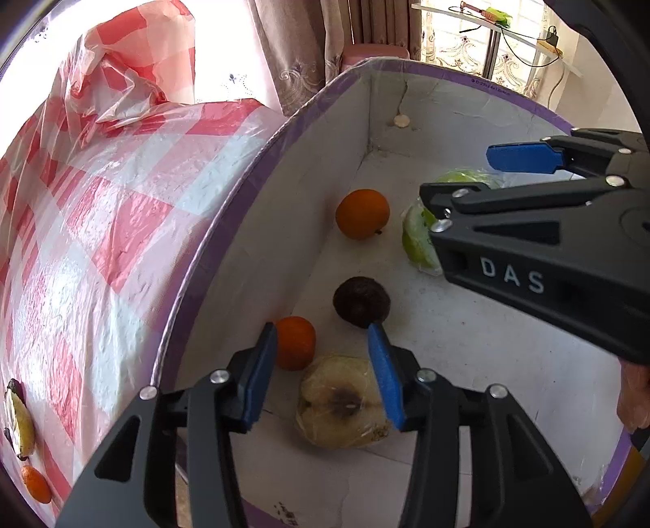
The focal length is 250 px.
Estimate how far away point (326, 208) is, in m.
0.203
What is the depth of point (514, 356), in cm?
15.2
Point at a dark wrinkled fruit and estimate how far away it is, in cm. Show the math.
Position in the image: (361, 301)
Opposite edges: (340, 284), (384, 320)
Span in the image = √((384 - 340)² + (320 - 284)²) = 57 px
Actual span ≈ 4.1 cm
Depth = focal length · actual span / span in the image = 250 · 4.1 / 57 = 18.0 cm
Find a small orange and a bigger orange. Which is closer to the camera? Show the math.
Small orange: at (296, 342), depth ≈ 15.1 cm
Bigger orange: at (362, 213), depth ≈ 18.6 cm
Compare the depths: 15.1 < 18.6
Answer: small orange
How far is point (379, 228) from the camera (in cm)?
19.3
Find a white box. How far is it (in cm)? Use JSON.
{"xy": [280, 227], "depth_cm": 14.6}
